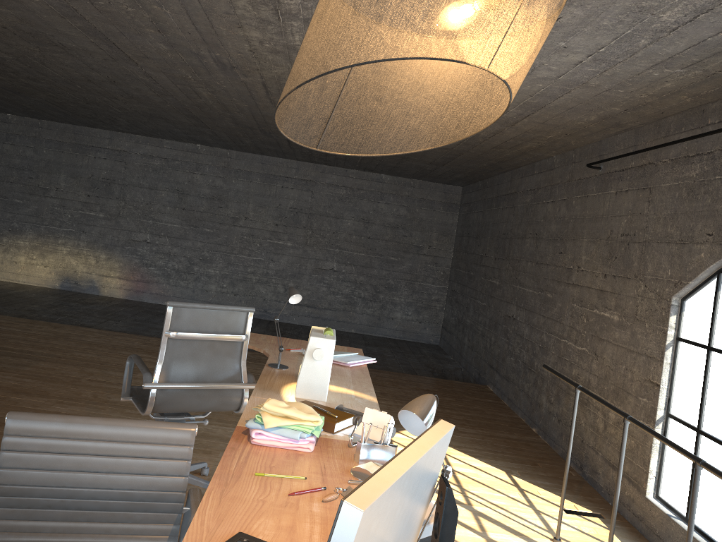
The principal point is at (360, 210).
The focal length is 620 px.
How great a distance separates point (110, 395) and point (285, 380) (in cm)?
239

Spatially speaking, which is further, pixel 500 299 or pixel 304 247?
pixel 304 247

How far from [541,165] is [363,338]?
440cm

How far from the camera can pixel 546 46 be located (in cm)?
307

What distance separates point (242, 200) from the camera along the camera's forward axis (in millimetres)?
9983

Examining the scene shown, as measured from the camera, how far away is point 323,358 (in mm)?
2633

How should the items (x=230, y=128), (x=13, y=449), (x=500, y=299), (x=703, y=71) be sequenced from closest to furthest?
(x=13, y=449) → (x=703, y=71) → (x=500, y=299) → (x=230, y=128)

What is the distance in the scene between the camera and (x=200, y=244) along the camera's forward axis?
9.93m

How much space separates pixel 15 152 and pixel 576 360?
29.3ft

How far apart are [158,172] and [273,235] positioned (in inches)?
81.7

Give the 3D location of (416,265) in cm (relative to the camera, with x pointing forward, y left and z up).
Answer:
(1010, -90, -90)

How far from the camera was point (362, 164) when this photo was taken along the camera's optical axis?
9155 millimetres

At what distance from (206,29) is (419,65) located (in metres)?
2.76

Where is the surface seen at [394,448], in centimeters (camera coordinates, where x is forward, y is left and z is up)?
(198, -11, -76)

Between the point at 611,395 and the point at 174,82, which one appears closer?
the point at 611,395

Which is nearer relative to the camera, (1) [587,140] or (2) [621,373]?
(2) [621,373]

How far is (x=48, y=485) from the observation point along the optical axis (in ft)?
5.30

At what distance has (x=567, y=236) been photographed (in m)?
5.40

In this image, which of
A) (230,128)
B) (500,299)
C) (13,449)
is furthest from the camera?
(230,128)

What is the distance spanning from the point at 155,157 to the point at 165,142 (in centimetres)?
28

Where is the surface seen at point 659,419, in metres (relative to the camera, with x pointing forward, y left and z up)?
(3.64, -1.75, -1.22)

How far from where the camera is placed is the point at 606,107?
158 inches

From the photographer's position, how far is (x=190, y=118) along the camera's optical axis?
725 centimetres
